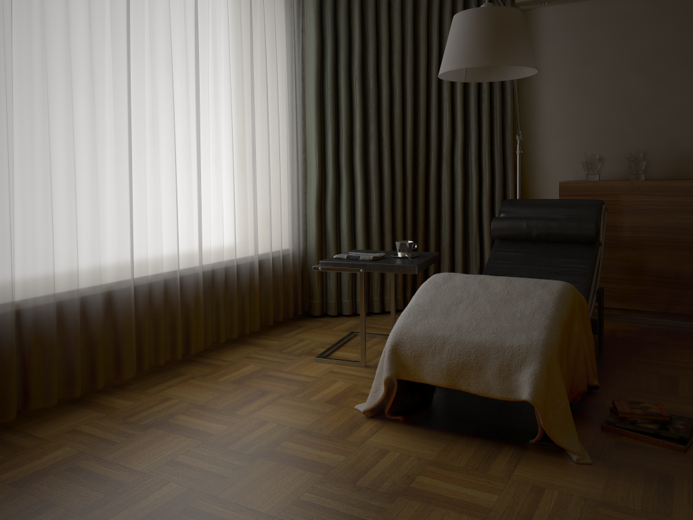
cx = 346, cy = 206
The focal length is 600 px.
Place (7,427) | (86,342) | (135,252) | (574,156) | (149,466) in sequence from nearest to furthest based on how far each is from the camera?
(149,466) < (7,427) < (86,342) < (135,252) < (574,156)

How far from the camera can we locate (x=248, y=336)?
3.57 meters

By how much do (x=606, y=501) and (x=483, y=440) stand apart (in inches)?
19.1

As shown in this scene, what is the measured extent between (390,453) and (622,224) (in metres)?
2.47

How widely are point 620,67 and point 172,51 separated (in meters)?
3.01

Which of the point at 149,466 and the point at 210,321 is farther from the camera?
the point at 210,321

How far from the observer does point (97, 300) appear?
8.47 ft

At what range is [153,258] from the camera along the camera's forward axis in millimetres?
2898

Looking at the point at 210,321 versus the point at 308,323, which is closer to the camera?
the point at 210,321

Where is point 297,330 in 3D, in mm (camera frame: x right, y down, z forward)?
(-305, 770, 3716)

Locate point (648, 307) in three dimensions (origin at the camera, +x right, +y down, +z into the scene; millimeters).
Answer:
(1887, 630, 3733)

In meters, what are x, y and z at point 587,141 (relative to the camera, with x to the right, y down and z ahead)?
(1.73, -0.46, 4.28)

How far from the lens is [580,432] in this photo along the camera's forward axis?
2.19m

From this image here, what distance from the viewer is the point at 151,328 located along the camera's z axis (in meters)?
2.91

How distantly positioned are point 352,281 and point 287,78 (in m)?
1.40

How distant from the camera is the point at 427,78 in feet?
13.8

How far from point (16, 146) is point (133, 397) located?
116 cm

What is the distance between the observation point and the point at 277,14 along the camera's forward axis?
3761 mm

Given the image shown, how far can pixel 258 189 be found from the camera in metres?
3.62

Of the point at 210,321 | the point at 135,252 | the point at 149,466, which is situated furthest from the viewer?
the point at 210,321

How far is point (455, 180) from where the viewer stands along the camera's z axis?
428 centimetres

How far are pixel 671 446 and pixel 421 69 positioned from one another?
2.80m

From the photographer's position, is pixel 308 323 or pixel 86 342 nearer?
pixel 86 342
